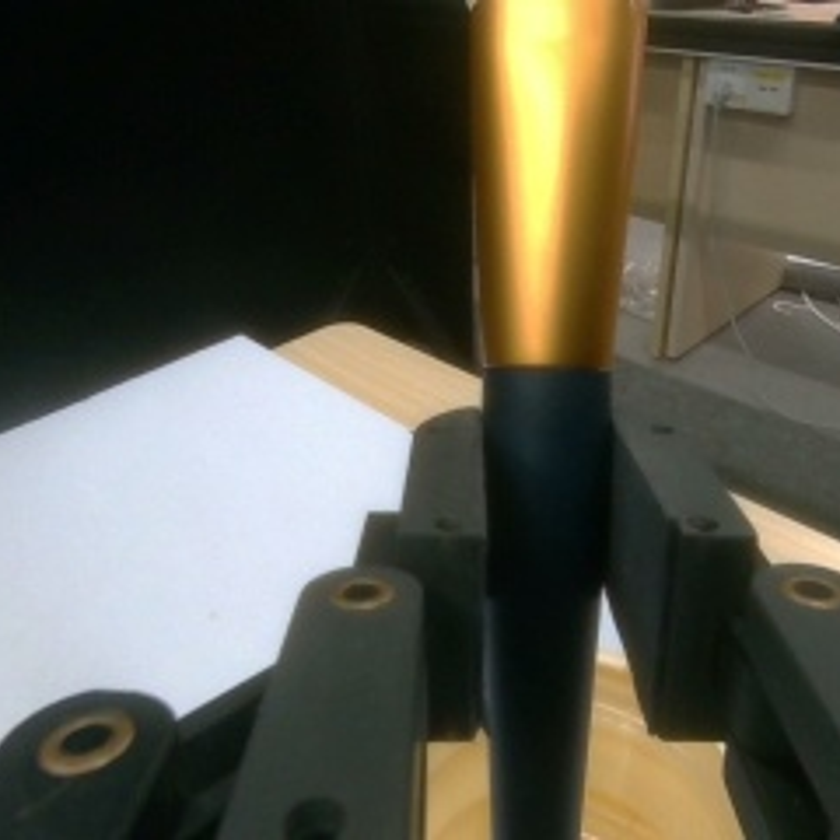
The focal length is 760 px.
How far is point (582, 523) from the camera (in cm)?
9.0
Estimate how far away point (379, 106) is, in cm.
116.0
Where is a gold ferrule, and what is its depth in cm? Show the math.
Location: (558, 47)
Opposite edges: (477, 183), (628, 183)
Apparent size = 628 − 477 = 151 px
True size ≈ 1.6 cm
Distance = focal length × true size / apparent size = 760 × 1.6 / 151 = 8.1 cm
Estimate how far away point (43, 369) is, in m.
0.822
